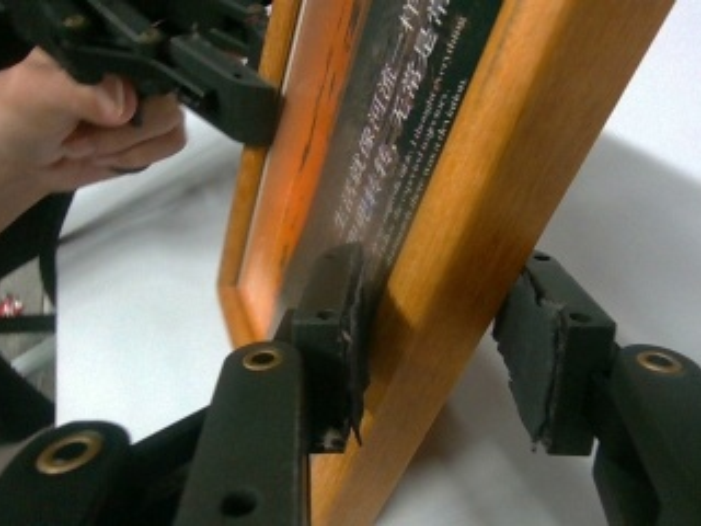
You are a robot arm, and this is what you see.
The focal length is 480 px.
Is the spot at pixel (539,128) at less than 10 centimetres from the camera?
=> Yes
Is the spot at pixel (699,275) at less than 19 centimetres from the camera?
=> Yes
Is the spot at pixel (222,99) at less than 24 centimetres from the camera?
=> Yes
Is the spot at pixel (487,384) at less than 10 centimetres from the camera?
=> No
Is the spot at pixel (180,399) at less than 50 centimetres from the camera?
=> Yes
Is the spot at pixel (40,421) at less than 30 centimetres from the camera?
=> No
